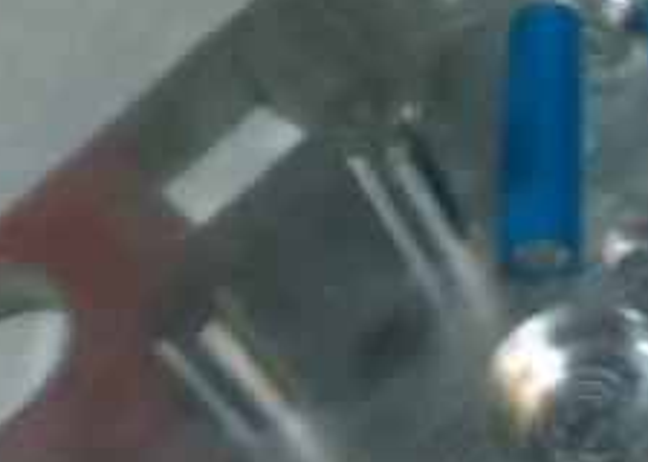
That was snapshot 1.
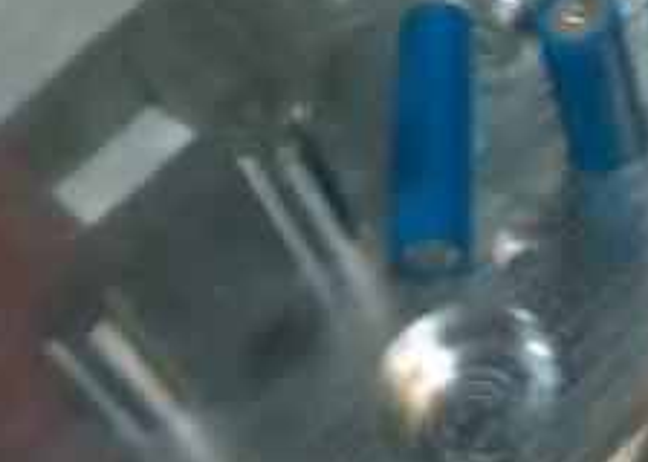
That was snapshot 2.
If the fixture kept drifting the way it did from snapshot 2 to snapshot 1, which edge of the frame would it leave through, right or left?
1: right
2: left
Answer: 1
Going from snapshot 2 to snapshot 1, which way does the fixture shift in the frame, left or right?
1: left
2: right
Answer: 2
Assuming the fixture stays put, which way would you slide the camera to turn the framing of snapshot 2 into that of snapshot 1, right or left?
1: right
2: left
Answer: 2
